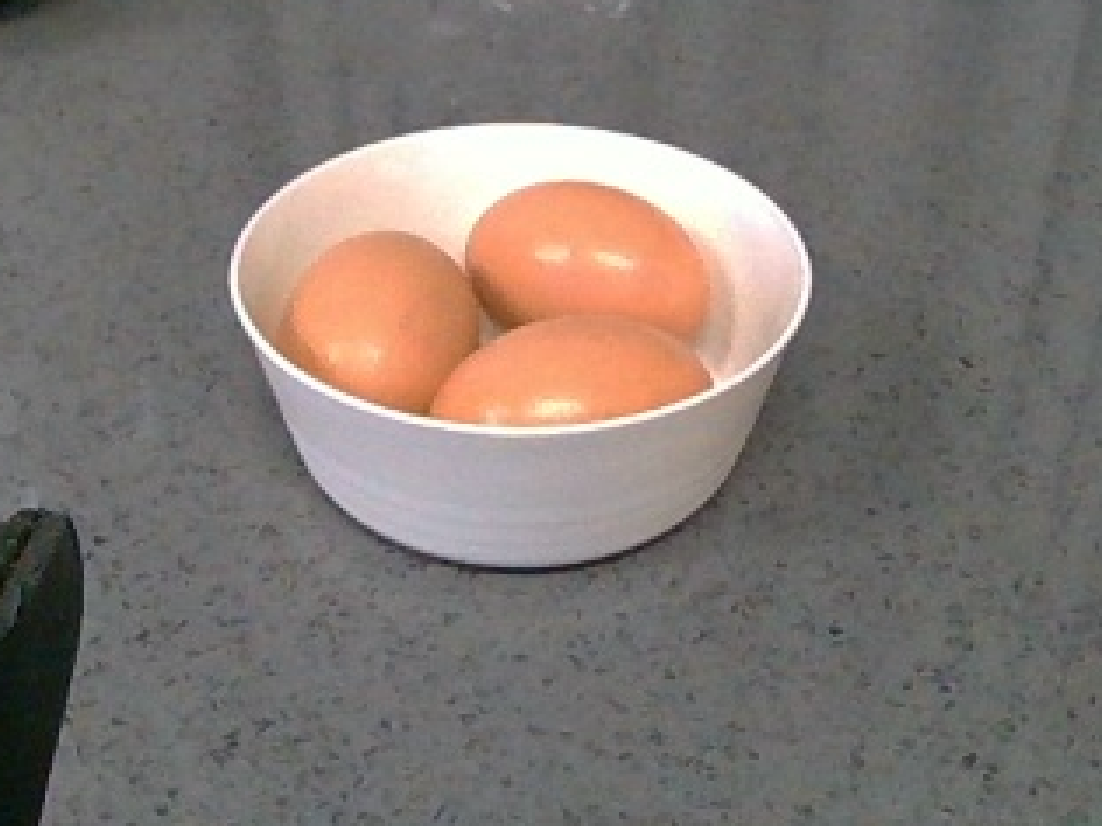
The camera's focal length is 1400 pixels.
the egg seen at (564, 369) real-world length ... 1.9 in.
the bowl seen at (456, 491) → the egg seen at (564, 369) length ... 1.2 in.
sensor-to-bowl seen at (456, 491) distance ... 9.8 in.
